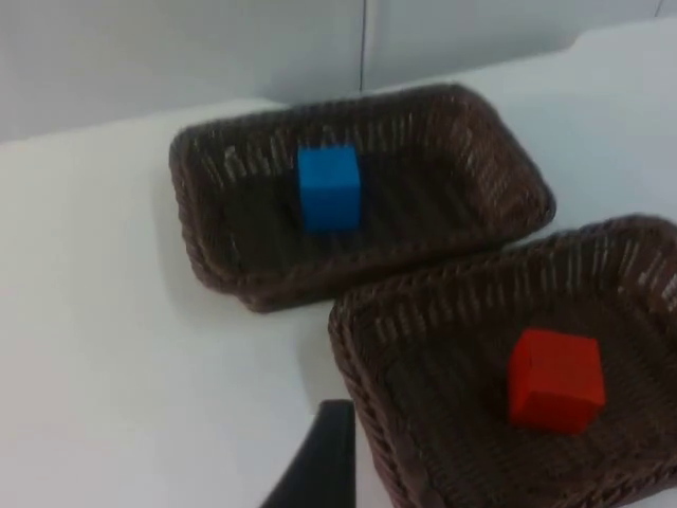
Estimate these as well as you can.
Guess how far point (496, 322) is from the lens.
Point (496, 322) sits about 20.2 inches away.
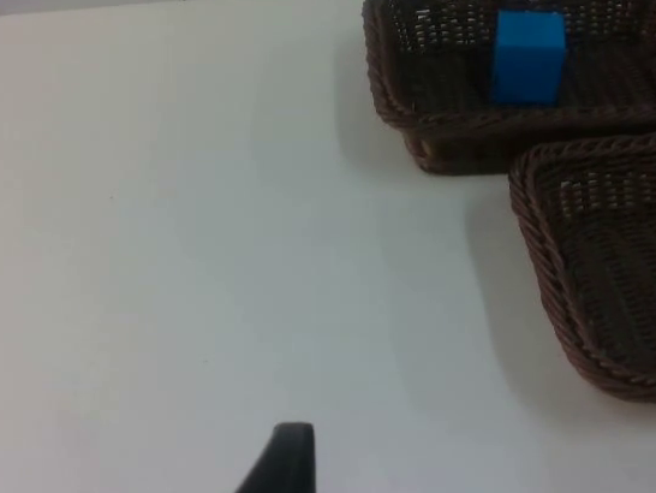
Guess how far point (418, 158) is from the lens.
Point (418, 158) sits about 22.0 inches away.
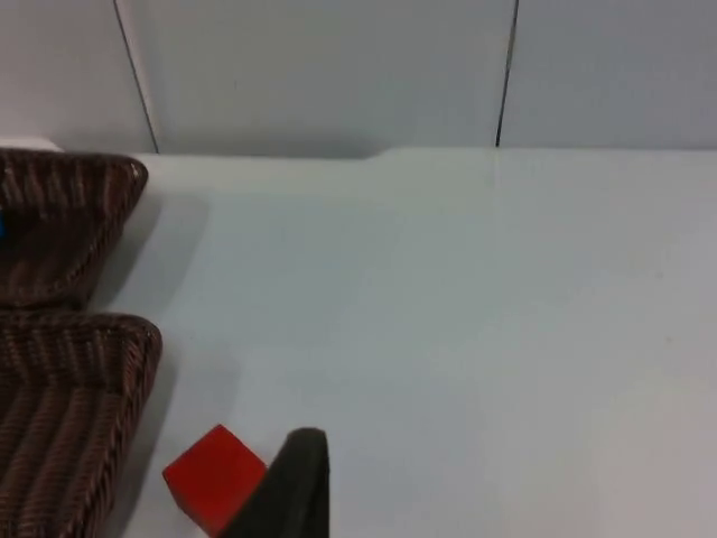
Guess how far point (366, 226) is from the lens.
Point (366, 226) sits about 26.6 inches away.
